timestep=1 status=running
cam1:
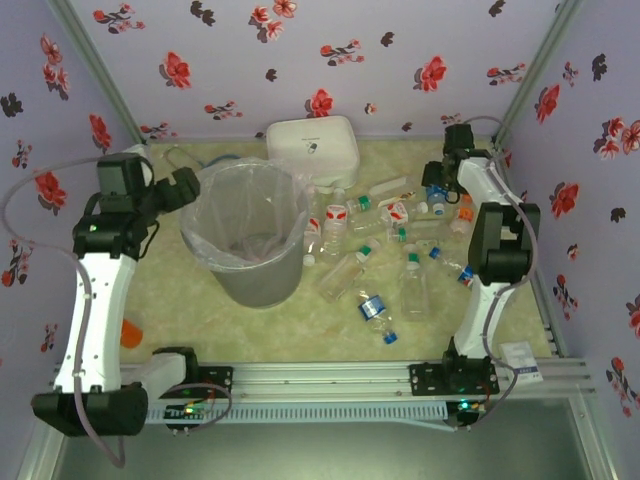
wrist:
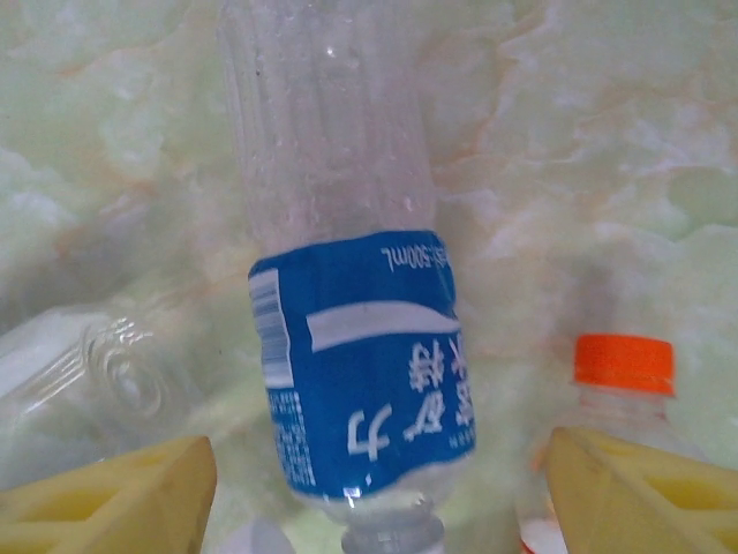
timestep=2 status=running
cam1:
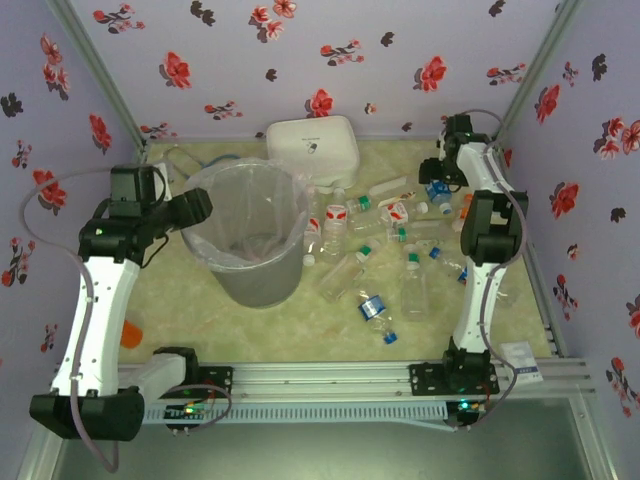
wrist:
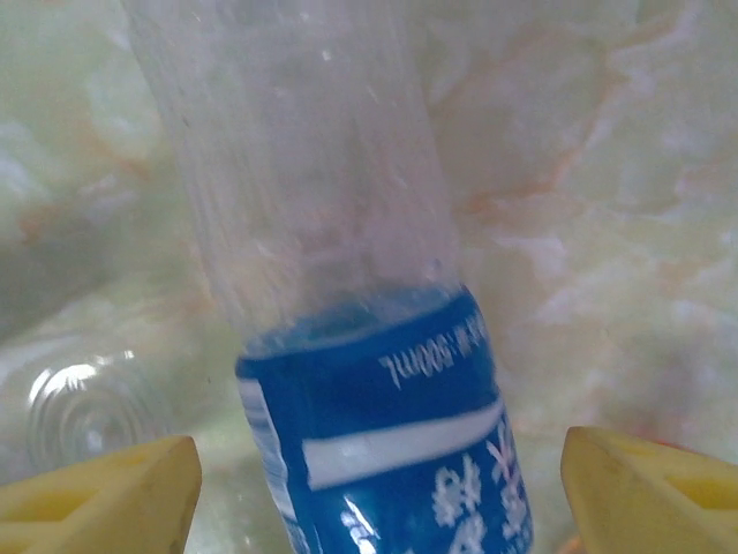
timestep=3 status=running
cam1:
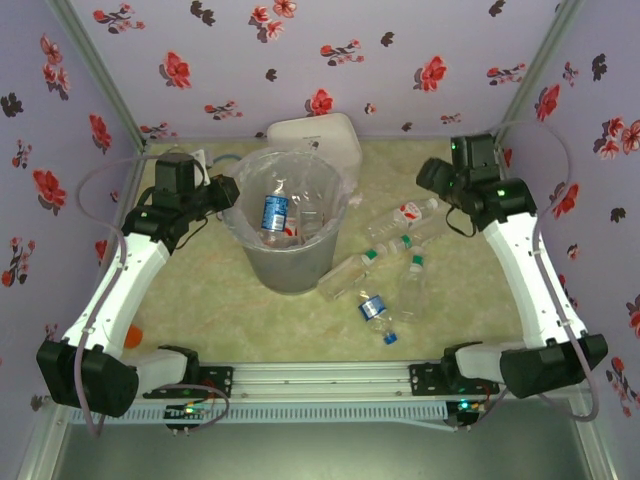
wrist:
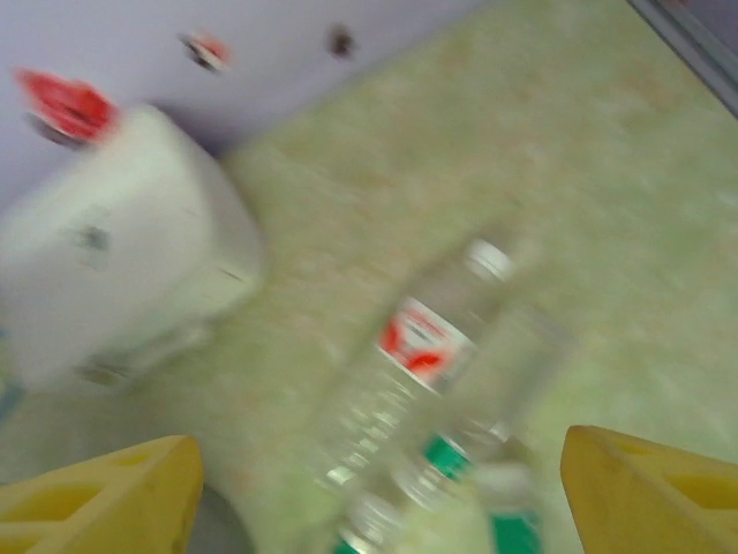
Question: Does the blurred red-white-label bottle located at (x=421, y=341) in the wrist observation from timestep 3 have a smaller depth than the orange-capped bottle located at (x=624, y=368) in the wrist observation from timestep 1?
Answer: no

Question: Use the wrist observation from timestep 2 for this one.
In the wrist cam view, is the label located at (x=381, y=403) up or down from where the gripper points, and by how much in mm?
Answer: up: 13

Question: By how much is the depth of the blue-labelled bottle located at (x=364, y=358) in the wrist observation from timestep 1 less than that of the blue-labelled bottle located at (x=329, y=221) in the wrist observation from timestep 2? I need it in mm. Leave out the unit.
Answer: 32

